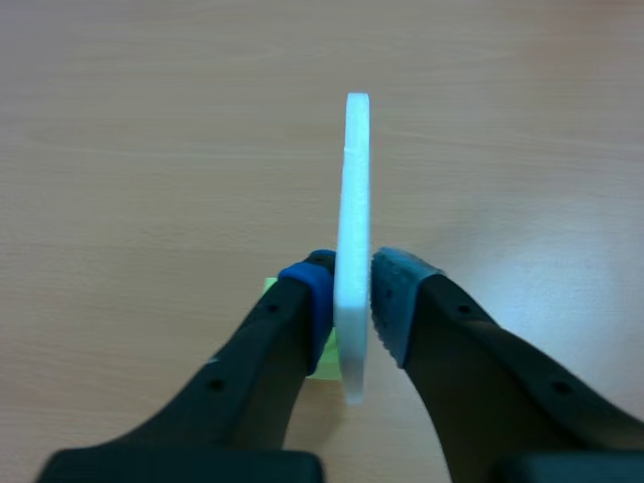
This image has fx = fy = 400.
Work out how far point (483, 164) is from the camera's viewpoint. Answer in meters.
approximately 0.217 meters
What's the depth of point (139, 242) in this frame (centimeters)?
approximately 19.8 centimeters
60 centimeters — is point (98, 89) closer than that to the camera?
yes
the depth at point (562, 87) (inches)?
approximately 9.9 inches
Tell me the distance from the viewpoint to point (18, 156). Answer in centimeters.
approximately 23.2 centimeters
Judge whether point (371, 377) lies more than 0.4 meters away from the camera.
no
